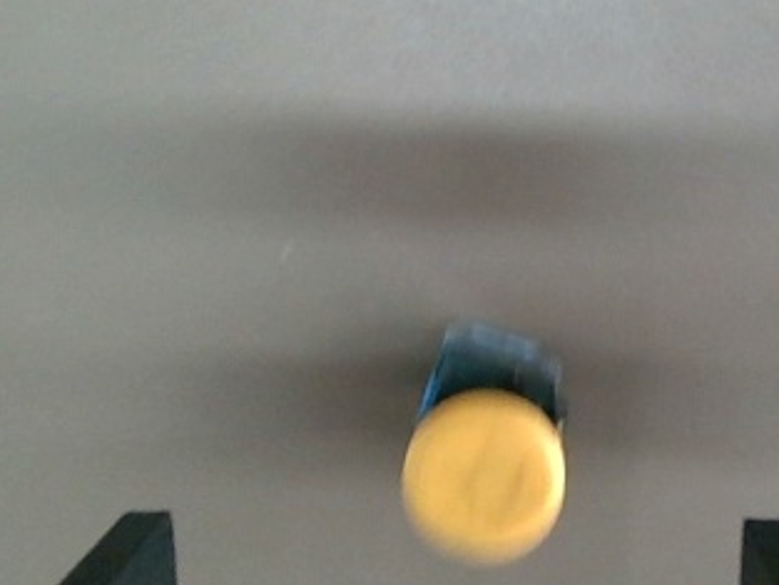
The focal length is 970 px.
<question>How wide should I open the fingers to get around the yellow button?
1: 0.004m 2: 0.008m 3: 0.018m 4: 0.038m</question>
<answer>4</answer>
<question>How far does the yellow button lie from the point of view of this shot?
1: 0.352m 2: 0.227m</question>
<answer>2</answer>
